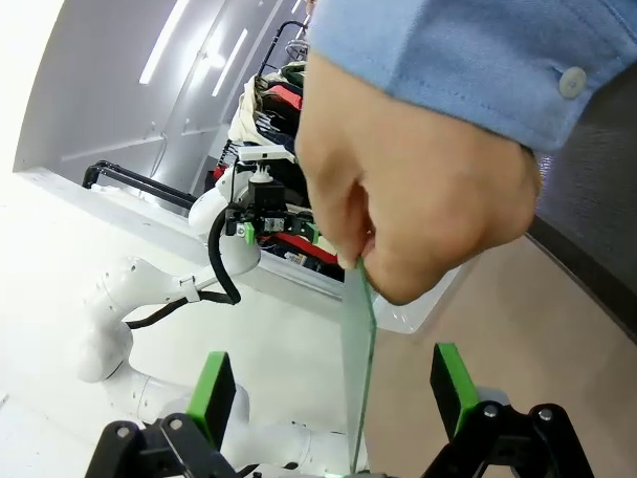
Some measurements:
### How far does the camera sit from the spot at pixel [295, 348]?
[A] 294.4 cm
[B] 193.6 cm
B

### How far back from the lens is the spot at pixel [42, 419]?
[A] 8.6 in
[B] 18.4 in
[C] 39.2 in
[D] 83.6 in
D

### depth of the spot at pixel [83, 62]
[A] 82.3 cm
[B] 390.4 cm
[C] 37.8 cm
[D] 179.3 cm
D

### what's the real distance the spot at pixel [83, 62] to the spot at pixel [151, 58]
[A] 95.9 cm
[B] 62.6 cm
A

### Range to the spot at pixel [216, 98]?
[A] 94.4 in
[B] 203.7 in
B

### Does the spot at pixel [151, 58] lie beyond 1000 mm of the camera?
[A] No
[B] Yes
B

